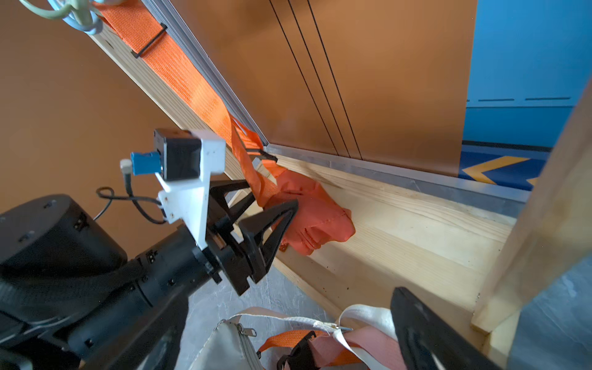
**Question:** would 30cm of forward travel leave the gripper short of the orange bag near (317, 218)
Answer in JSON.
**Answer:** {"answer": false}

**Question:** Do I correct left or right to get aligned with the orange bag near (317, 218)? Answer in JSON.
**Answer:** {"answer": "right"}

